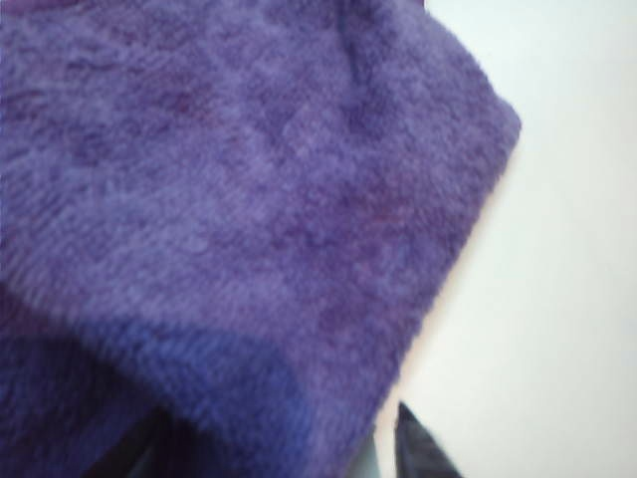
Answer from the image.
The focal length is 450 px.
The up/down move of the end effector in its own frame that lines it up with the purple rag near (246, 183) is 3.3 cm up.
